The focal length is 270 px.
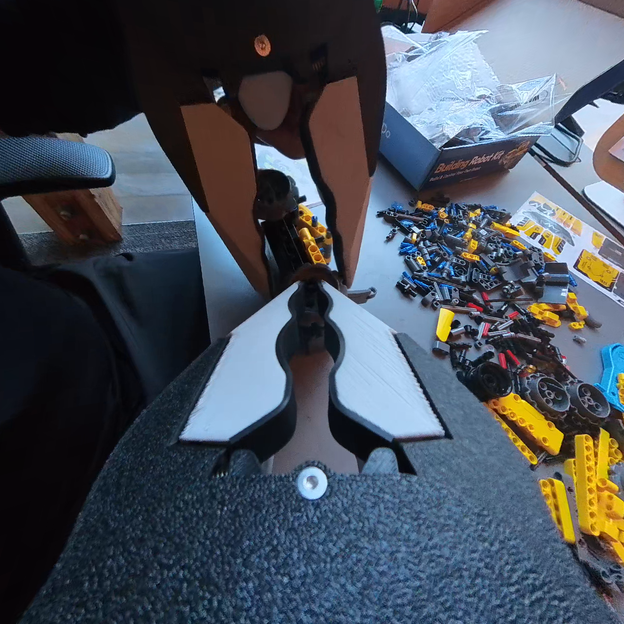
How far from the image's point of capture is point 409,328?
26.2 cm

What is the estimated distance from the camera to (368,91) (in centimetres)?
11.5

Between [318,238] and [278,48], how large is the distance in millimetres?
108

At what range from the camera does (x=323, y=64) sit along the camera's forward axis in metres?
0.113

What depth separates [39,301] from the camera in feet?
0.751

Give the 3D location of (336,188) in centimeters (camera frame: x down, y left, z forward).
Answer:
(-6.1, -1.2, 13.1)

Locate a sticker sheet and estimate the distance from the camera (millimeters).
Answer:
(581, 242), 377 millimeters

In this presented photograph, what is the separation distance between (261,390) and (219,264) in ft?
0.707

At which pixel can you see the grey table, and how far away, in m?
(374, 252), 0.305 m

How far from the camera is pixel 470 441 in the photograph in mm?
63

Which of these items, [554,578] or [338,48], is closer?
[554,578]

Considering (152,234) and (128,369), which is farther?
(152,234)

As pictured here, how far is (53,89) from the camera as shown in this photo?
0.663 ft

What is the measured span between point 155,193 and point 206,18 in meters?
1.351

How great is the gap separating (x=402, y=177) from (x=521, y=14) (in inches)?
16.80

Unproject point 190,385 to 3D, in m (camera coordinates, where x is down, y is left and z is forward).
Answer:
(0.021, 0.035, 0.077)

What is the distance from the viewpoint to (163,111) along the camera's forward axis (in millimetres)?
106

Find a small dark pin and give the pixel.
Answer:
(307, 314)

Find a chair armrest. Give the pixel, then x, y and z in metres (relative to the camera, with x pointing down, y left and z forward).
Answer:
(54,162), at (-0.178, 0.306, 0.320)

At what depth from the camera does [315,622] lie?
37 millimetres

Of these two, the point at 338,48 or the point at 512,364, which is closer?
the point at 338,48
